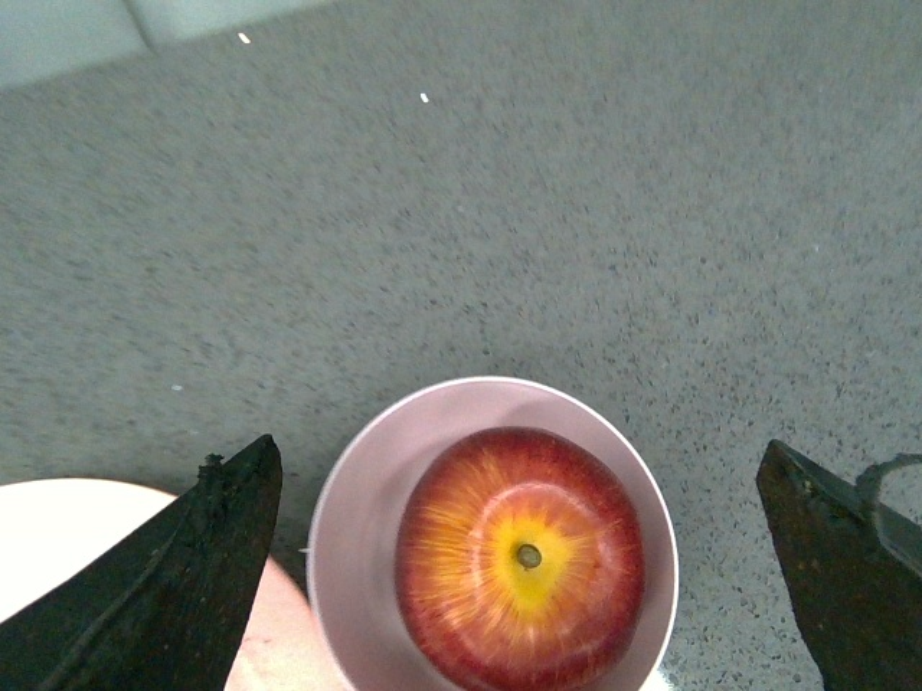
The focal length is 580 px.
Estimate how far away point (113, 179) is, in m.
0.306
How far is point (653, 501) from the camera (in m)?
0.195
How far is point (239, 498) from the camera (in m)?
0.083
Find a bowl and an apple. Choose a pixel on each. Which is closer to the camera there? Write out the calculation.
Bowl: pixel (382, 464), depth: about 21.2 cm
Apple: pixel (520, 575), depth: about 15.8 cm
Depths: 15.8 < 21.2
Closer: apple
